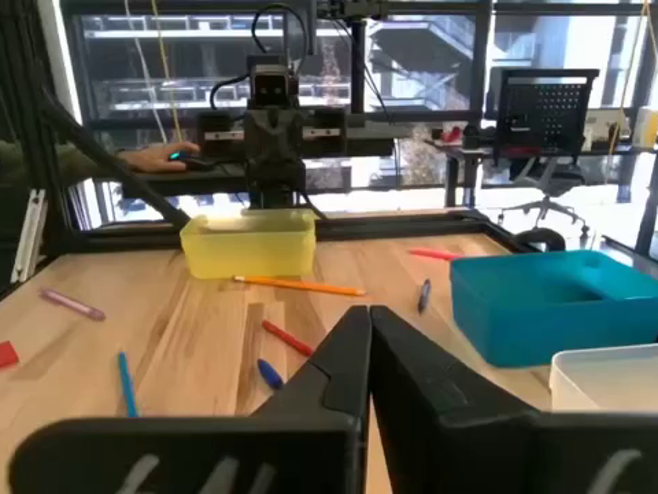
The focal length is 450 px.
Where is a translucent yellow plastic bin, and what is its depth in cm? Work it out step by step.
Location: (259, 244)
Edges: (183, 246), (314, 241)
Size in pixels = √((314 - 183)² + (246 - 241)²) = 131 px
Real size ≈ 17.7 cm
Depth = focal length × real size / size in pixels = 450 × 17.7 / 131 = 60.8 cm
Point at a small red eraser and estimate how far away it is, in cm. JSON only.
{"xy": [0, 351], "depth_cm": 43.3}
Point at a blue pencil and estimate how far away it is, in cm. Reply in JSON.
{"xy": [122, 356], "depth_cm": 42.8}
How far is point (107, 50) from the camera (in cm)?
328.3
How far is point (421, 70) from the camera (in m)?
3.56
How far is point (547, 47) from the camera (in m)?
3.58
